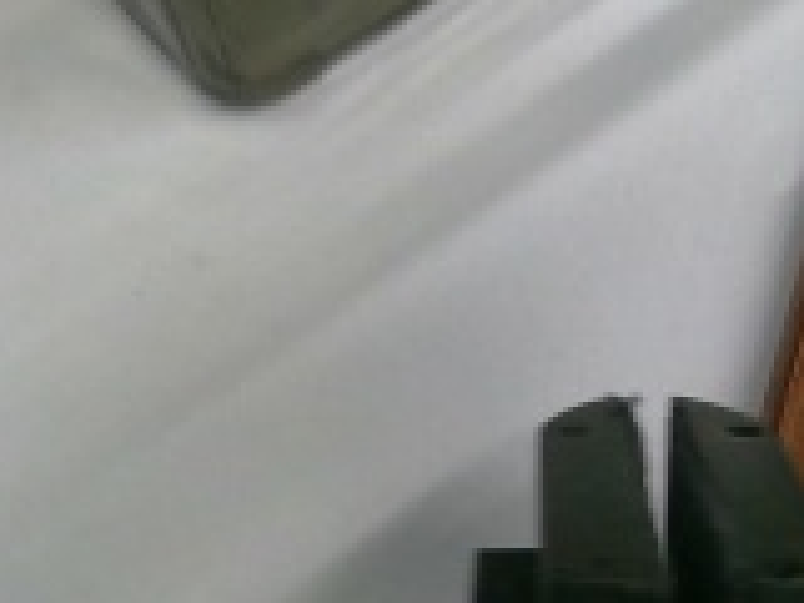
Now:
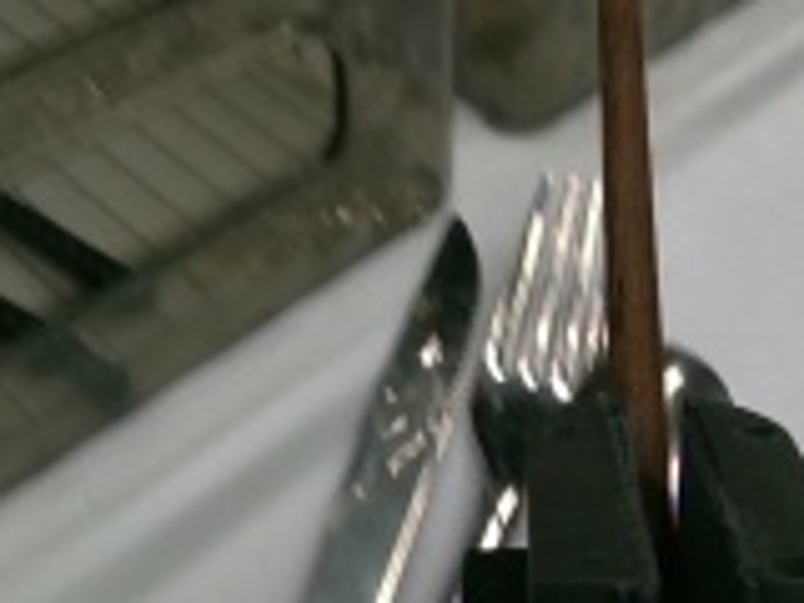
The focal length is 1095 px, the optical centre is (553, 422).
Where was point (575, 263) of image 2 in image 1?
out of view
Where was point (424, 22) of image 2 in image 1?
out of view
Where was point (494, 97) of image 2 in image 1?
out of view
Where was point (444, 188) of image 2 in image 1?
out of view
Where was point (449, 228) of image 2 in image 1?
out of view
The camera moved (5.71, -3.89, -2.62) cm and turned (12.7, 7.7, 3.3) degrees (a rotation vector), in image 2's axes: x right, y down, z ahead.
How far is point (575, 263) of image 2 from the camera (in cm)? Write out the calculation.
In image 1: out of view, so can't triangulate
Depth ≈ 23.6 cm
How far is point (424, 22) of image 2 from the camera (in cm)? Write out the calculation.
In image 1: out of view, so can't triangulate
Depth ≈ 19.8 cm
